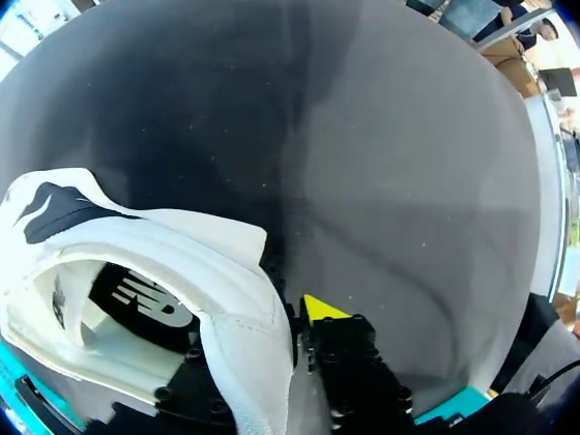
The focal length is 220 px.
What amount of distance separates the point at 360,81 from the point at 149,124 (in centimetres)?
17.9

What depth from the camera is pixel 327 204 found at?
0.16 meters

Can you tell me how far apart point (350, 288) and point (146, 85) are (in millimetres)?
238

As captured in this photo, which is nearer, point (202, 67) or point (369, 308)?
point (202, 67)

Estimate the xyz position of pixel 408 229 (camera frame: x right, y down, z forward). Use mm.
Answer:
(103, 11, 170)

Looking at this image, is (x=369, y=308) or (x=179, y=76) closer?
(x=179, y=76)

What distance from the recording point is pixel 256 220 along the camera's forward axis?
0.15m

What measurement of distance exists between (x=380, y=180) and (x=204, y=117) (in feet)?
0.47

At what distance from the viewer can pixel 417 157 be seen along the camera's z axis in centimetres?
17.0

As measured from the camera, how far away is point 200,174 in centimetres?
14.1

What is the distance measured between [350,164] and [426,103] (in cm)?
12.2

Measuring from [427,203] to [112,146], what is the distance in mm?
277

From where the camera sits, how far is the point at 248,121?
0.475 ft

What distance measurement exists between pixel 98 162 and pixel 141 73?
85mm

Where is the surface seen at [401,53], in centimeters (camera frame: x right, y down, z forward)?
(12.3, -17.6, 16.5)

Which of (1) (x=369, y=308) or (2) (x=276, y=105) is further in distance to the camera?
(1) (x=369, y=308)

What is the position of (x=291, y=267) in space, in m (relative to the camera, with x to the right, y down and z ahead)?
(0.001, 0.036, 0.155)

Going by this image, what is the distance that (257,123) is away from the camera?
14.6 cm

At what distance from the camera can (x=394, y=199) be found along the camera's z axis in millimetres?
167

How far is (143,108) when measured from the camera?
129 mm

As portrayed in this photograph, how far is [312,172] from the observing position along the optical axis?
0.15 meters
